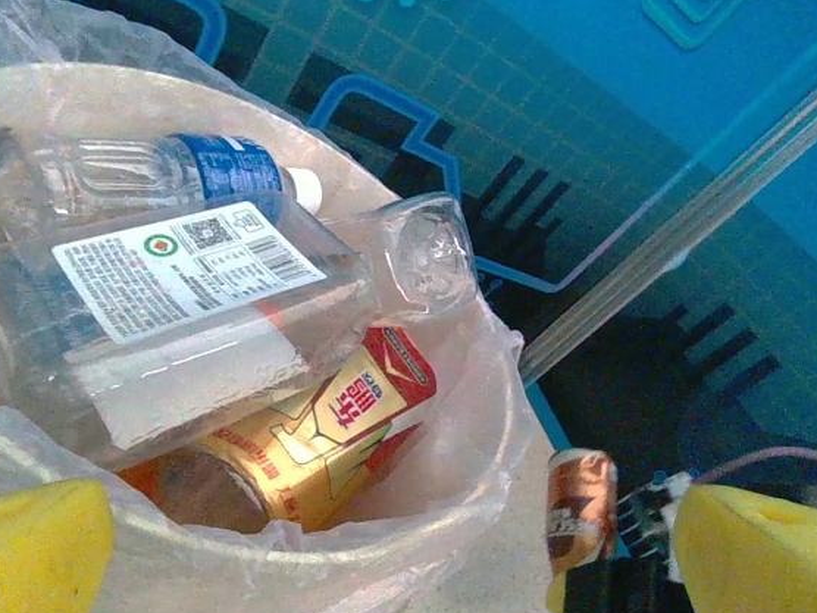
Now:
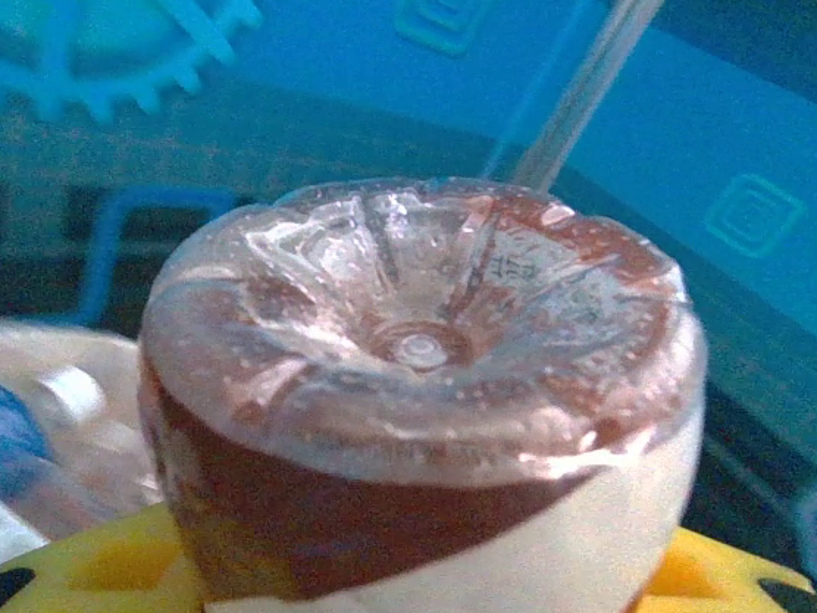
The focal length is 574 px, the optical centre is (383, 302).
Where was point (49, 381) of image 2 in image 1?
[286, 167]
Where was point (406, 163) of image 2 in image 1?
[597, 146]
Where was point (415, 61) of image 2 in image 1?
[646, 40]
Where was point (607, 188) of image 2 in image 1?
[792, 234]
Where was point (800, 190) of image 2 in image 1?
out of view
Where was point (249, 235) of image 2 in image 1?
moved
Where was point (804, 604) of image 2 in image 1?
on the gripper
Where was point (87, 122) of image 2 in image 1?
out of view
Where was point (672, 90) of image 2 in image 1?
out of view
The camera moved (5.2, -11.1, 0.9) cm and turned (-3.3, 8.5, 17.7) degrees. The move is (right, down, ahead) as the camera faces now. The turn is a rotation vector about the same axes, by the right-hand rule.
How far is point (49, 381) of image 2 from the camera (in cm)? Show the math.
Match in image 1: (286, 167)
Lens distortion: small
Corrected for the turn = (286, 167) rotated by (3.3, -8.5, -17.7) degrees = (150, 177)
Disparity in y = 177 - 381 = -204 px
Pixels from centre = 177 - 302 = -125 px
Depth = (focal length × move down - pixels from centre × move ahead) / disparity = (574 × (-11.1) - (-125) × 0.9) / (-204) = (-6371.4 - (-112.5)) / (-204) = -6258.9 / (-204) = 30.7 cm
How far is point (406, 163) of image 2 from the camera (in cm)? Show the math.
Match in image 1: (597, 146)
Lens distortion: small
Corrected for the turn = (597, 146) rotated by (3.3, -8.5, -17.7) degrees = (448, 72)
Disparity in y = 72 - 163 = -91 px
Pixels from centre = 72 - 302 = -230 px
Depth = (focal length × move down - pixels from centre × move ahead) / disparity = (574 × (-11.1) - (-230) × 0.9) / (-91) = (-6371.4 - (-207)) / (-91) = -6164.4 / (-91) = 67.7 cm
